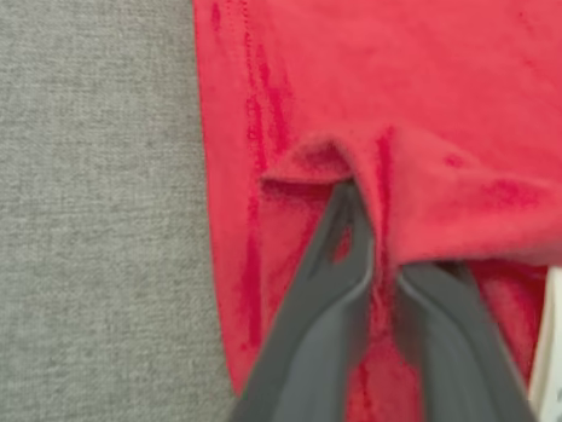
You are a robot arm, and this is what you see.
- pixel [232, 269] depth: 13 cm.
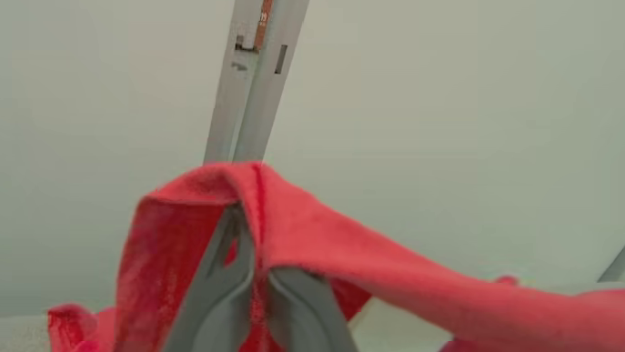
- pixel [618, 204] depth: 92 cm.
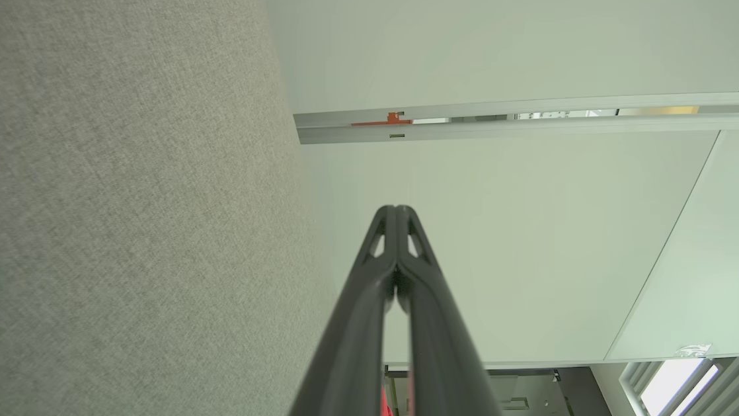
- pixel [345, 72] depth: 67 cm.
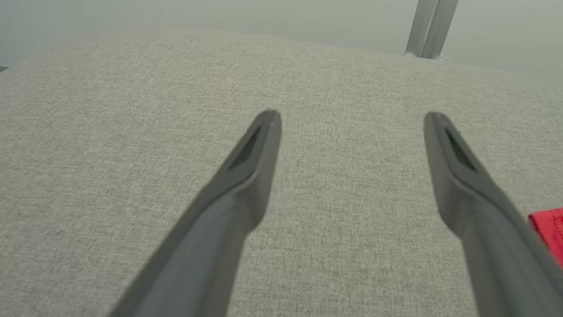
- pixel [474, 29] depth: 65 cm.
